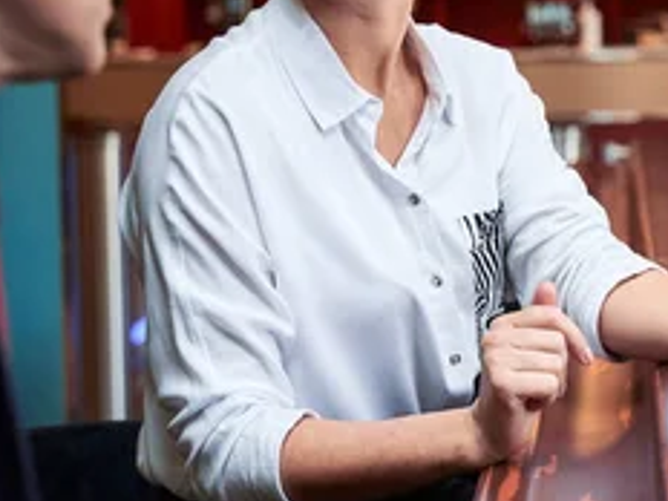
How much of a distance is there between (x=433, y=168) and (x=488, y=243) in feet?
0.36

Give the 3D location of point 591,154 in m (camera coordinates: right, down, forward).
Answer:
(1.01, -0.38, 7.18)

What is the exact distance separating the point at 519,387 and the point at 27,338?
3.23m

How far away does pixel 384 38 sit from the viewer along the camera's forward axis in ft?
6.44

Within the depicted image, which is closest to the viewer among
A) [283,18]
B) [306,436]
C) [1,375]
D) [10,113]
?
[1,375]

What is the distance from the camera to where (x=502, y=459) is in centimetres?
148

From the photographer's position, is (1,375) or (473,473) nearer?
(1,375)

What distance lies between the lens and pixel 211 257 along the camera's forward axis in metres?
1.76

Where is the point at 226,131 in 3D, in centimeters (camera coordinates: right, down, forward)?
(-10, -12, 181)

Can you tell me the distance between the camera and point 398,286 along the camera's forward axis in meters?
1.85

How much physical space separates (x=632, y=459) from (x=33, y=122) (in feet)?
10.7

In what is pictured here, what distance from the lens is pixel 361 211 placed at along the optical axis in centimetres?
187

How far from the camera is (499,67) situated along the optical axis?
2.12 m

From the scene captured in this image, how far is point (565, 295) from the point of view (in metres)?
1.92

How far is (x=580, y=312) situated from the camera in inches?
74.3

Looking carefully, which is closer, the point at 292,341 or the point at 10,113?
the point at 292,341

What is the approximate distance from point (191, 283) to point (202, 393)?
0.36 ft

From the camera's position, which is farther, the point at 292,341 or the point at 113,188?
the point at 113,188

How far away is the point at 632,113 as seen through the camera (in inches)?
256

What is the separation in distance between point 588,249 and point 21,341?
2.75 meters

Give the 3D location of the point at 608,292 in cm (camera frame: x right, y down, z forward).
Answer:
(28, 4, 185)

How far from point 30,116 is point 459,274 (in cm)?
273

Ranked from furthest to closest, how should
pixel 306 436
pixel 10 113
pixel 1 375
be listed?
pixel 10 113 > pixel 306 436 > pixel 1 375
